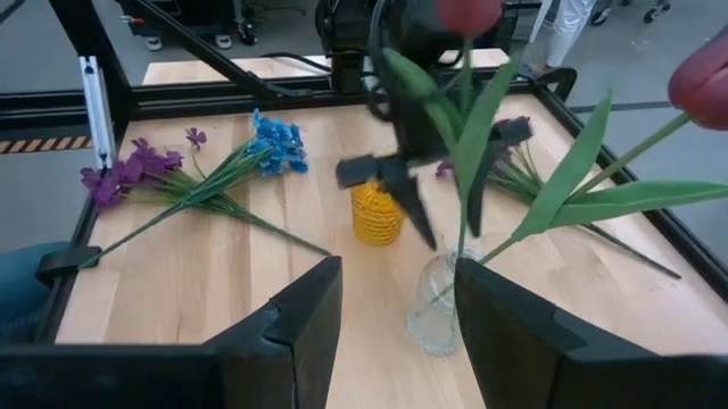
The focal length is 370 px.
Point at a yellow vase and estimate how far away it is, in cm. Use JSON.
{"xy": [375, 208], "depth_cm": 39.3}
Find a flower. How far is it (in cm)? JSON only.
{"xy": [196, 136], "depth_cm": 53.2}
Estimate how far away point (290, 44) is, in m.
2.54
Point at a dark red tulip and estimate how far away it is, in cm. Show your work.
Pixel: (469, 16)
Edges: (439, 19), (498, 19)
Span in the image = 498 - 439 = 59 px
Actual span ≈ 4.0 cm
Depth = focal length · actual span / span in the image = 370 · 4.0 / 59 = 25.1 cm
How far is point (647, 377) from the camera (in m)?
0.04
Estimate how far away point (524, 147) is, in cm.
59.1
